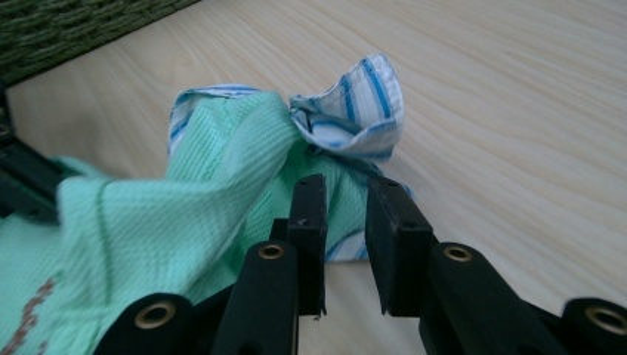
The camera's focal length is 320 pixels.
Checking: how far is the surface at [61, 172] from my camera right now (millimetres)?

161 millimeters

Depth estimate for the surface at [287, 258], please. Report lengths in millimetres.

68 millimeters

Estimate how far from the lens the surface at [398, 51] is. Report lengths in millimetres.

223 millimeters

